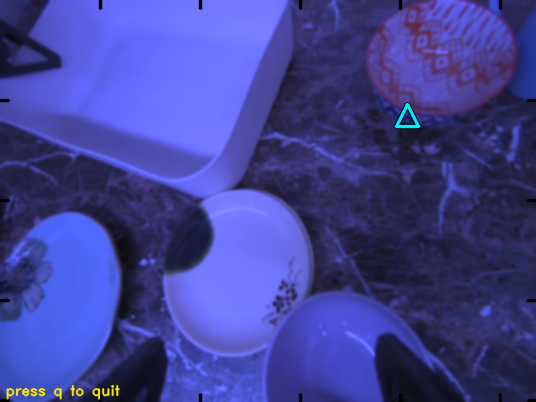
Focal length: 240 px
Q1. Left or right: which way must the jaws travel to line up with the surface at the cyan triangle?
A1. Right for the surface at the cyan triangle.

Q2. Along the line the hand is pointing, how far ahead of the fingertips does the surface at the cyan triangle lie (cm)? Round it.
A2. Roughly 16 centimeters ahead of the tips.

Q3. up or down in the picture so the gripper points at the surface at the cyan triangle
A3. Shift up, then it points at the surface at the cyan triangle.

